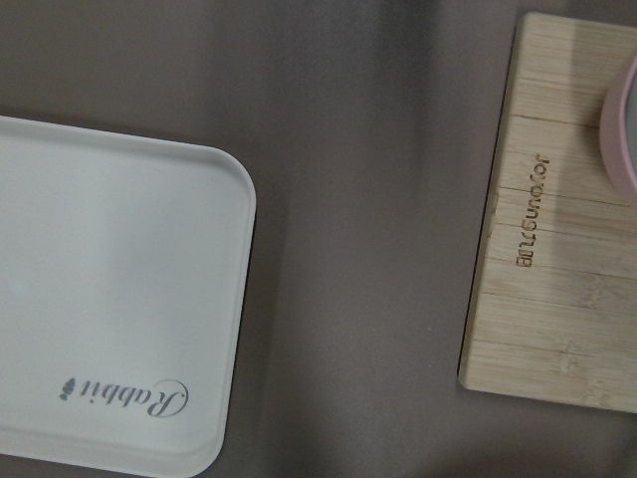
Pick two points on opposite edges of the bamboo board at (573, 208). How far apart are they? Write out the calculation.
Actual size ~ 23.7 cm
Edge pixels: (546, 400), (601, 23)
Size in pixels = sqrt((601 - 546)**2 + (400 - 23)**2) = 381 px
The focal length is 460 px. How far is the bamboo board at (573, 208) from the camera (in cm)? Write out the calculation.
Distance from the camera = focal length * actual size / size in pixels = 460 * 23.7 / 381 = 28.6 cm
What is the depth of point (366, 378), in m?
0.311
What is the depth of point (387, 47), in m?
0.294
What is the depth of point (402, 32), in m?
0.293
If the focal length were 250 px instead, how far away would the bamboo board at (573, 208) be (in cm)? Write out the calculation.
Distance from the camera = focal length * actual size / size in pixels = 250 * 23.7 / 381 = 15.6 cm
